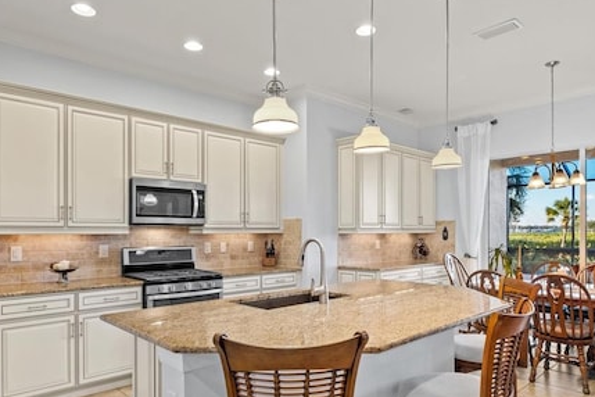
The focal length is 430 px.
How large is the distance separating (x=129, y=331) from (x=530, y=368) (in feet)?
12.9

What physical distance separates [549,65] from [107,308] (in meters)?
4.72

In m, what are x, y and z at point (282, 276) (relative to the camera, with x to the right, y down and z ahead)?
(-0.17, 0.89, 4.81)

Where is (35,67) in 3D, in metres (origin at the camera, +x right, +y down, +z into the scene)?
(-2.24, -1.11, 3.83)

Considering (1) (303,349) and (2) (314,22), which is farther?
(2) (314,22)

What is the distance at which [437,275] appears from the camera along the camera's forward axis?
599cm

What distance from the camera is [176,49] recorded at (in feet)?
13.0

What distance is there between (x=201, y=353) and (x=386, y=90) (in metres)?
4.29

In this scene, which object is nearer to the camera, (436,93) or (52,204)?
(52,204)

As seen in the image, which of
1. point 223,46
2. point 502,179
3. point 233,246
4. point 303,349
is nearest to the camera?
point 303,349

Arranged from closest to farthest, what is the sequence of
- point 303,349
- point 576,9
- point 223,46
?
point 303,349 → point 576,9 → point 223,46

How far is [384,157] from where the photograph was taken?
5528 mm

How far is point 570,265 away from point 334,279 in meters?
2.95

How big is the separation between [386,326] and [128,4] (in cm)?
287

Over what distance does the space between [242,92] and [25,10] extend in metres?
2.21

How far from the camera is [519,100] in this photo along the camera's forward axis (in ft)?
18.0

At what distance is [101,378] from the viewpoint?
3.53 meters

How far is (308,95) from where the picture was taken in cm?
506

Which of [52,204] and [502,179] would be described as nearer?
[52,204]

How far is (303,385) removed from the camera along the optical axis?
51.8 inches

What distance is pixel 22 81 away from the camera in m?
3.74

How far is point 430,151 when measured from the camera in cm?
648

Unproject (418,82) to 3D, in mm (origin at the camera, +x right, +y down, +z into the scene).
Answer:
(1332, -1260, 4871)
